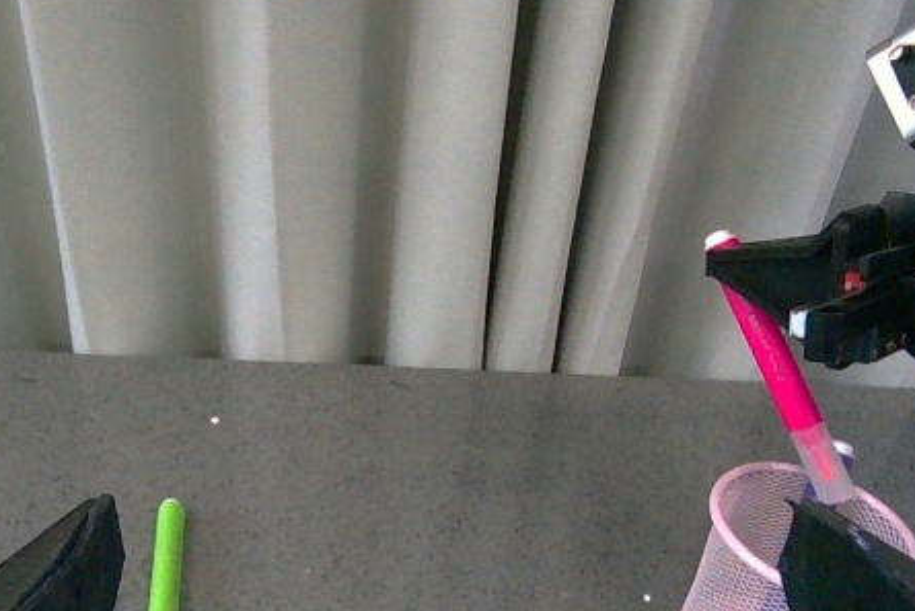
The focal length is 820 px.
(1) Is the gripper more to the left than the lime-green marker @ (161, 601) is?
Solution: No.
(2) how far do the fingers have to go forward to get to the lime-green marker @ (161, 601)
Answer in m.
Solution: Roughly 0.231m.
